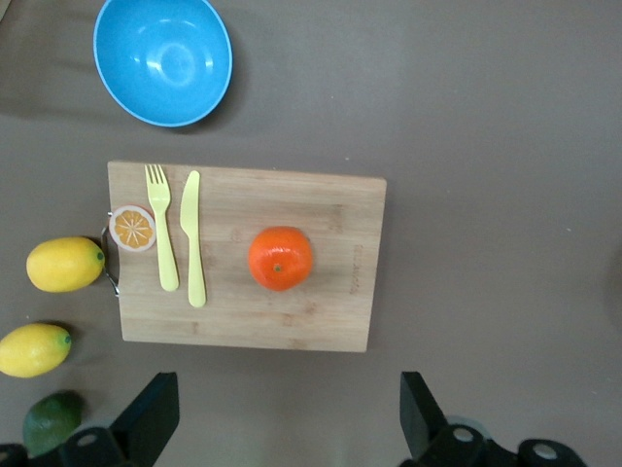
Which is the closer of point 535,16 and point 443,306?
point 535,16

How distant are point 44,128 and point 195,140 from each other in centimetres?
17.5

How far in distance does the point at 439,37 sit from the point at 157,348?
0.53 metres

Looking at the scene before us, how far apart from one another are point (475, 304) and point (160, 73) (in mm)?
487

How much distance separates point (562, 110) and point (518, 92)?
6.0 centimetres

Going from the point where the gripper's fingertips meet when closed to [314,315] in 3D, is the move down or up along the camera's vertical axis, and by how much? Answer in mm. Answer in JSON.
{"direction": "down", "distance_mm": 41}

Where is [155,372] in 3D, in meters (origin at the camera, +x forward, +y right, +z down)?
(0.531, -0.224, 0.190)

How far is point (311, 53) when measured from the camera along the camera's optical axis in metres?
0.42

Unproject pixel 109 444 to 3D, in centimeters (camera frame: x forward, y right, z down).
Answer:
(10.2, -5.6, 5.6)

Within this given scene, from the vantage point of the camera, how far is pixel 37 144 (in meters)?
0.44

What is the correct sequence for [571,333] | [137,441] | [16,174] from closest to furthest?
1. [137,441]
2. [16,174]
3. [571,333]

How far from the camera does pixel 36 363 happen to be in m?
0.46

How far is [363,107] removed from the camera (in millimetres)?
441

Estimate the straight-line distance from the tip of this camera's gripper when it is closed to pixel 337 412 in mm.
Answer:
445

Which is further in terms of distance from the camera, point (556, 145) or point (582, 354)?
point (582, 354)

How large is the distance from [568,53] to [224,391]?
2.025 feet

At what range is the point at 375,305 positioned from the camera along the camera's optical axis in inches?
20.20

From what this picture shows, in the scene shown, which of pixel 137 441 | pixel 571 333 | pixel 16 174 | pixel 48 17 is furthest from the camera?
pixel 571 333

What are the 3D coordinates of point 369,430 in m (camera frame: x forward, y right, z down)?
(0.572, 0.085, 0.294)

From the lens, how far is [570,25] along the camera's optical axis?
1.389ft

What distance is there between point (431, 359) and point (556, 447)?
472mm

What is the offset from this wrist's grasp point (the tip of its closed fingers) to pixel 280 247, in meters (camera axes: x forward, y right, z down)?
(0.254, -0.027, -0.051)

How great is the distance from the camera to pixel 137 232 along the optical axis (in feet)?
1.49

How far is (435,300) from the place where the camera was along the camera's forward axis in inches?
20.23

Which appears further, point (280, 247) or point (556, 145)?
point (556, 145)

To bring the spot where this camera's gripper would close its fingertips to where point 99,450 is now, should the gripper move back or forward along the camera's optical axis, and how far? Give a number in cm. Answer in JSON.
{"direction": "back", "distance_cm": 6.6}

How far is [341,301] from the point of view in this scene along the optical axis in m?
0.49
